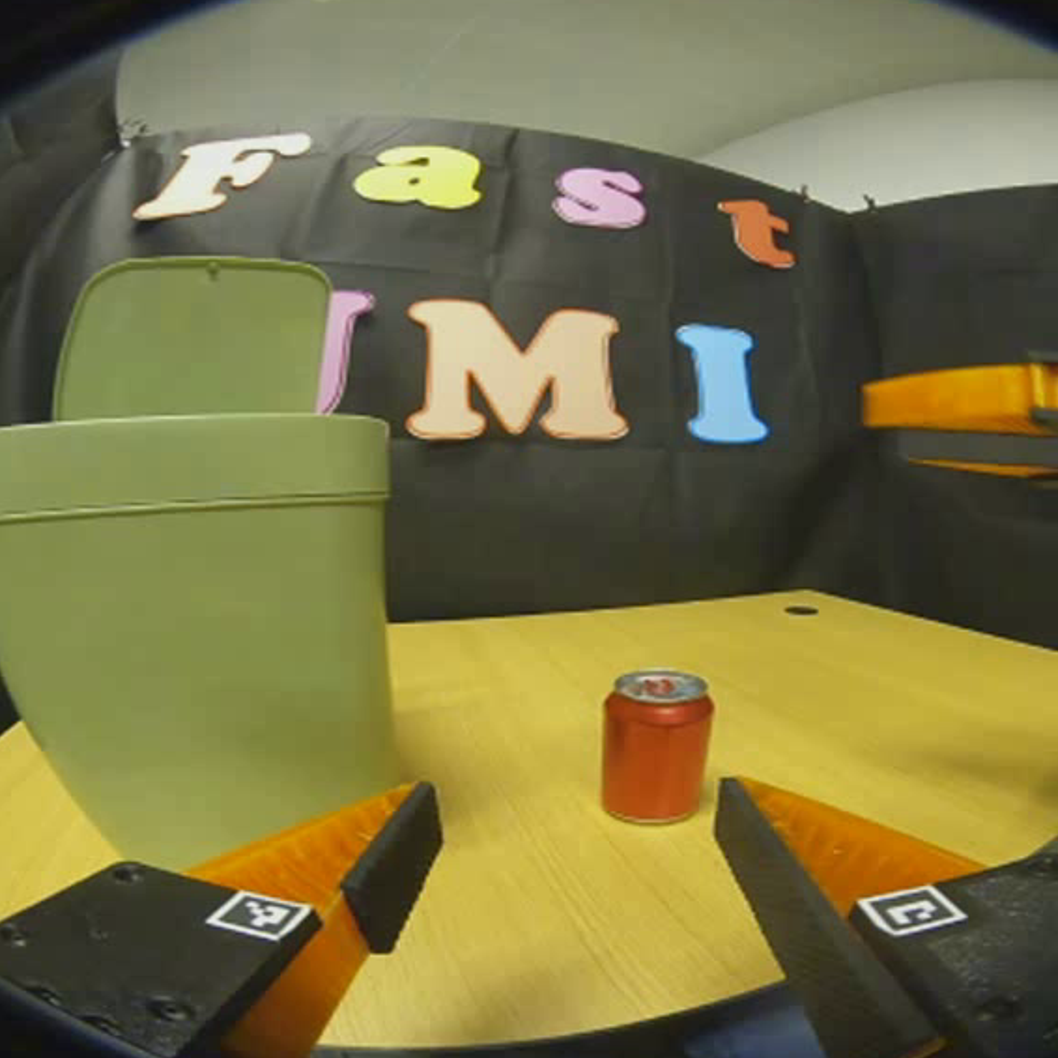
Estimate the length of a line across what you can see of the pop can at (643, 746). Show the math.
True size ≈ 6.0 cm
Endpoints: (603, 743), (708, 751)
Size in the image = √((708 - 603)² + (751 - 743)²) = 105 px
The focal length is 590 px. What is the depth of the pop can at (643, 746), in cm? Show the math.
Distance from the camera = focal length · true size / size in the image = 590 · 6.0 / 105 = 33.7 cm
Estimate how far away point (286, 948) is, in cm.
6.1
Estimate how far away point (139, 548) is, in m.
0.178
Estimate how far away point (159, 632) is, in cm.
18.9
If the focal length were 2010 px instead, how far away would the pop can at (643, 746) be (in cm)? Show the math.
Distance from the camera = focal length · true size / size in the image = 2010 · 6.0 / 105 = 114.9 cm
